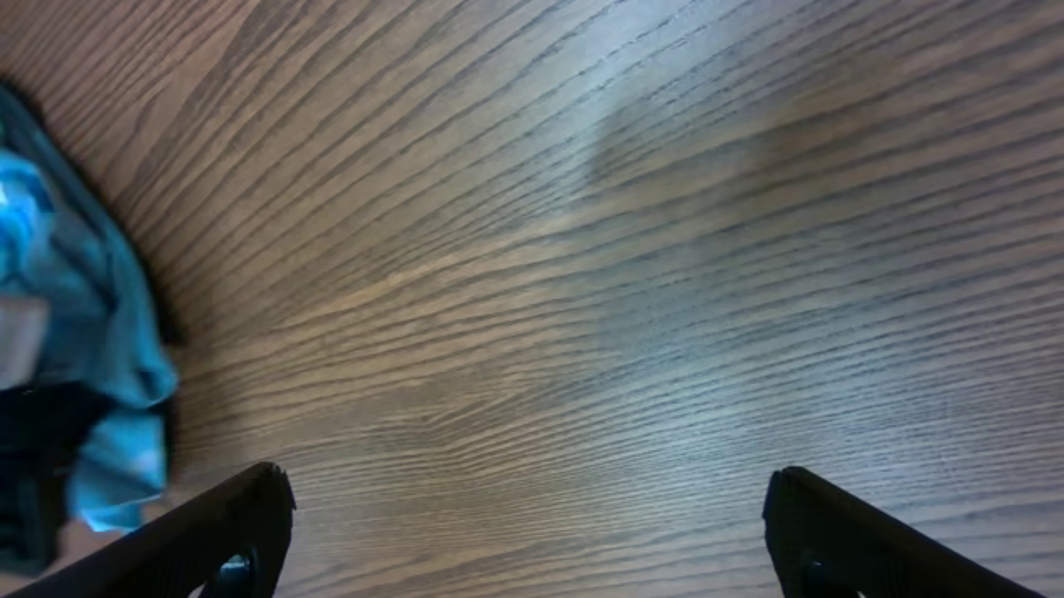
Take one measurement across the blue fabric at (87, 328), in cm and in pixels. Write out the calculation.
Real span ≈ 20.6 cm
Opposite edges: (34, 165), (143, 500)
Apparent span = √((143 - 34)² + (500 - 165)²) = 352 px
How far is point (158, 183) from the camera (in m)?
0.268
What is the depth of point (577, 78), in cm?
18.4
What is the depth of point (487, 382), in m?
0.253
